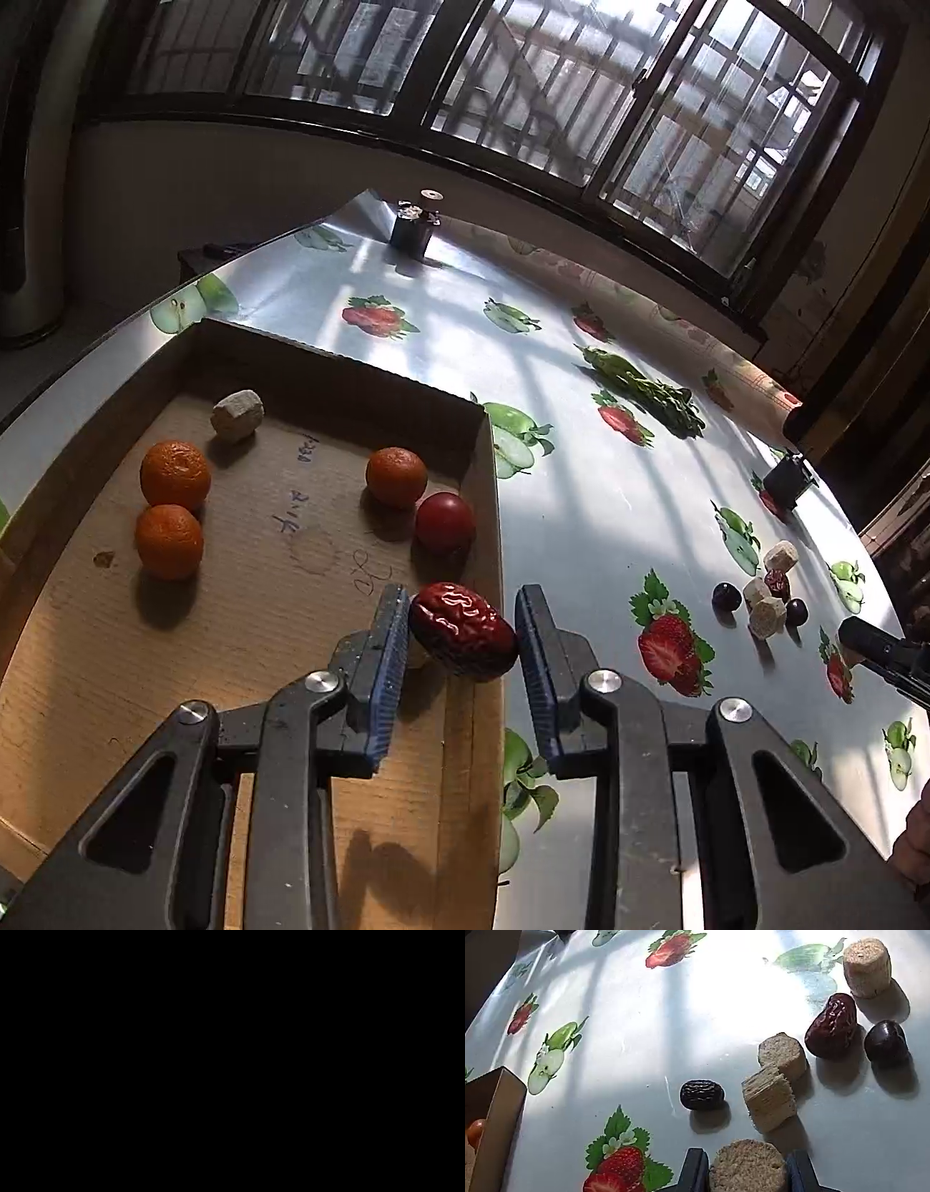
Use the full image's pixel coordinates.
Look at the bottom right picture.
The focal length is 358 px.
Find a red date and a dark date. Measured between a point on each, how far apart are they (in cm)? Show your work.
Red date: pixel (832, 1025), depth ~ 19.9 cm
Dark date: pixel (701, 1095), depth ~ 21.7 cm
Difference across the image ~ 8.7 cm
Depth difference = 21.7 - 19.9 = 1.8 cm
Total distance = sqrt(difference across the image**2 + depth difference**2) = sqrt(8.7**2 + 1.8**2) = 8.9 cm
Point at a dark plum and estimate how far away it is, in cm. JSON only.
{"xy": [886, 1042], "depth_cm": 18.4}
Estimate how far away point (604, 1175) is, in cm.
22.8
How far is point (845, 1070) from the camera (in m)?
0.206
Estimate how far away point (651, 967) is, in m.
0.365
